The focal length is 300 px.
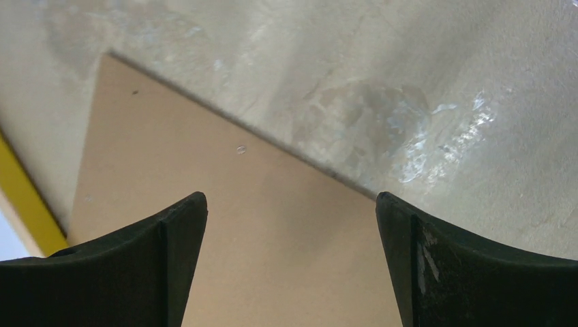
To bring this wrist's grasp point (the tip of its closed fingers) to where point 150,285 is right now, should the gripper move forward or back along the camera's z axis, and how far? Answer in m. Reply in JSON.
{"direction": "back", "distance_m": 0.058}

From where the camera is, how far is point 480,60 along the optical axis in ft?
0.498

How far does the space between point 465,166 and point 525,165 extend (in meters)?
0.031

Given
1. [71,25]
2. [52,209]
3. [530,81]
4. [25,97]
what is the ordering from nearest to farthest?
[530,81], [71,25], [25,97], [52,209]

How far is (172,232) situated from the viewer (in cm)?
10.6

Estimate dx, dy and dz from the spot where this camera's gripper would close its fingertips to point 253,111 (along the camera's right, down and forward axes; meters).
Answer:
(-0.024, -0.051, 0.037)

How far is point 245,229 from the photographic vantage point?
0.705 feet

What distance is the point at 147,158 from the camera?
0.703 ft

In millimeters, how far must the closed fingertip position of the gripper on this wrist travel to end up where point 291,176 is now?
46

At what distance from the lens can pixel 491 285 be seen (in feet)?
0.208

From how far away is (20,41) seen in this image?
0.209 metres

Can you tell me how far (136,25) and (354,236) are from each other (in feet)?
0.643

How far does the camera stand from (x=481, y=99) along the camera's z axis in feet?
0.515

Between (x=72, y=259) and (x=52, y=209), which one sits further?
(x=52, y=209)

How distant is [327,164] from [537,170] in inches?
4.59

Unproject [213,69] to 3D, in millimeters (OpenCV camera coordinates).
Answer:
(-51, -62, 184)

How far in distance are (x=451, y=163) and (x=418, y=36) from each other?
0.240ft

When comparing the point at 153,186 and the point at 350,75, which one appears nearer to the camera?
the point at 350,75

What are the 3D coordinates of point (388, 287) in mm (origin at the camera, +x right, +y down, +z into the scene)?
(66, 83, 205)

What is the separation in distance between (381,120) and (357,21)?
0.183 ft

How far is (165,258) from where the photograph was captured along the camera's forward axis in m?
0.101

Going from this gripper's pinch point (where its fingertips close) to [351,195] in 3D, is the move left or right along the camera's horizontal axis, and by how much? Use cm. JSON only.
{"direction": "right", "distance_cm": 3.8}

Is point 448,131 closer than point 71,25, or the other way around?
point 448,131

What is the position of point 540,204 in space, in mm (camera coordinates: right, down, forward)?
(140, 21, 167)

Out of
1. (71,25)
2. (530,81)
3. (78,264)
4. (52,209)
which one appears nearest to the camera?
(78,264)

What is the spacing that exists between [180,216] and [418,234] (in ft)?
0.287

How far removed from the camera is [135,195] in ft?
0.745
